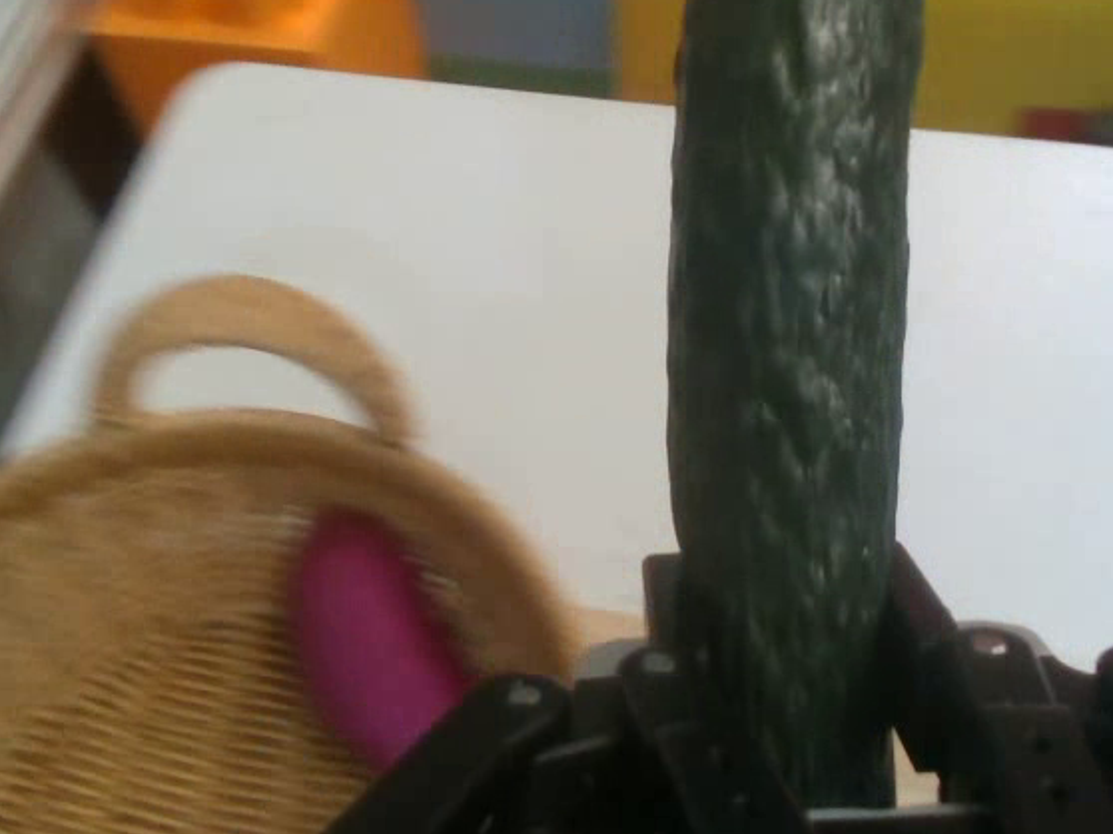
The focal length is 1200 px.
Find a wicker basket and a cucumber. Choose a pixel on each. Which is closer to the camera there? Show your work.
Wicker basket: at (122, 739), depth ≈ 41.1 cm
Cucumber: at (800, 54), depth ≈ 14.1 cm
Compare the depths: 14.1 < 41.1
Closer to the camera: cucumber
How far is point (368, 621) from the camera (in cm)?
38.8
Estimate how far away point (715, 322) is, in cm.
14.9
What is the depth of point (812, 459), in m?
0.147
